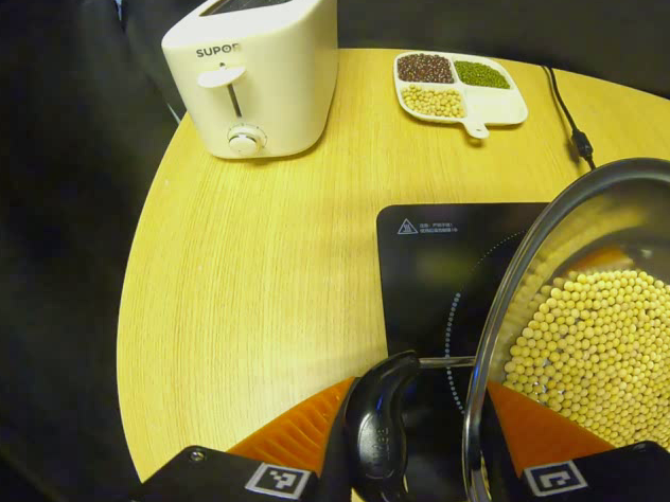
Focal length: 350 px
Find the distance between the table @ x=247, y=274 and the camera. Answer in inches. Number only.
10.7
Under 20 inches from the camera, the cooktop @ x=443, y=274? Write 1 for yes and 0 for no.
1
What's the camera depth reading for pixel x=395, y=127? Answer in inches. Number only.
12.8
Camera-to-pixel x=300, y=354 range? Answer in inches. Number only.
9.6
What's the range from the camera to pixel x=356, y=132? Answer in inches. Number only.
12.8
I need to know which is nearer the camera, pixel x=339, y=456 or pixel x=598, y=410.
pixel x=339, y=456
Need depth of pixel x=271, y=387 from the camera. Answer in inches. Number only.
9.3
